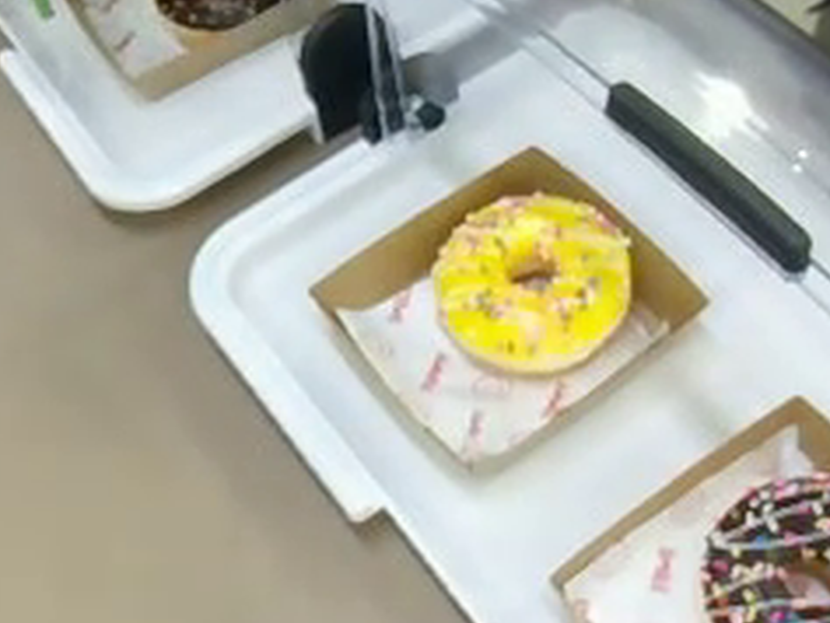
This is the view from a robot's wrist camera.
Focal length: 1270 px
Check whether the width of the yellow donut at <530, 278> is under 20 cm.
Yes

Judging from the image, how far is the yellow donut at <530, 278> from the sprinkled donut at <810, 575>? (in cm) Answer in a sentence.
The estimated distance from the sprinkled donut at <810, 575> to the yellow donut at <530, 278> is 19.5 cm.

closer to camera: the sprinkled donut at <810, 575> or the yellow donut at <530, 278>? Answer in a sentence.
Out of the sprinkled donut at <810, 575> and the yellow donut at <530, 278>, closest to the camera is the sprinkled donut.

